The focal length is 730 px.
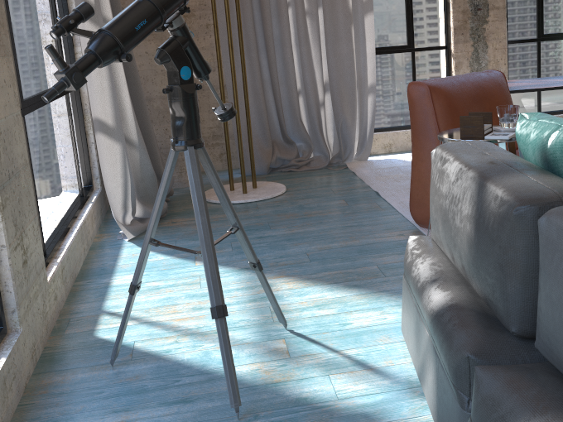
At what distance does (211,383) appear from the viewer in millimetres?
2355

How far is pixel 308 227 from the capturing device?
4.00 meters

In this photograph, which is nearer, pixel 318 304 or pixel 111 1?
pixel 318 304

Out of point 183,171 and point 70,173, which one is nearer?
point 70,173

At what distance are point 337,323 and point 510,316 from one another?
1135mm

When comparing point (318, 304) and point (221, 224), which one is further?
point (221, 224)

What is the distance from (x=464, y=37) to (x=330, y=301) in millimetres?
3593

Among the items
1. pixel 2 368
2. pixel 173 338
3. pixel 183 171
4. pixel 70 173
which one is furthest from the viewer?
pixel 183 171

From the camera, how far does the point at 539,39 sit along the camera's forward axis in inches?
234

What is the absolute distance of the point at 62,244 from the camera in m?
3.46

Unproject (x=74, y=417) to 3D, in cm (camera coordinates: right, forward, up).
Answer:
(-61, 223, -61)

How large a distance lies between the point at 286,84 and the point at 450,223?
3.66m

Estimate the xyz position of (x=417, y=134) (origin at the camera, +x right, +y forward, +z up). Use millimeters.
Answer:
(690, 3674, 388)

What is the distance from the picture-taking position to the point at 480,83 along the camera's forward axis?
149 inches

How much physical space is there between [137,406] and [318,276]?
117 cm

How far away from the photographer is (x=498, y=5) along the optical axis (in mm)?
5758

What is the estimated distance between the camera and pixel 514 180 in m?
1.72

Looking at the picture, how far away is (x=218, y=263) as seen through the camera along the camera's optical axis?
353cm

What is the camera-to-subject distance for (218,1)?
17.6 feet

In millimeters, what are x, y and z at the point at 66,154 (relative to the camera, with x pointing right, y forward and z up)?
(-1143, 3984, 305)

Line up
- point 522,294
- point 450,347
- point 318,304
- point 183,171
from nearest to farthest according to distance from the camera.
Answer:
point 522,294 → point 450,347 → point 318,304 → point 183,171

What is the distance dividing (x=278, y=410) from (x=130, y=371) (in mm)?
600

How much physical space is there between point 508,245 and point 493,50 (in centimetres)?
462
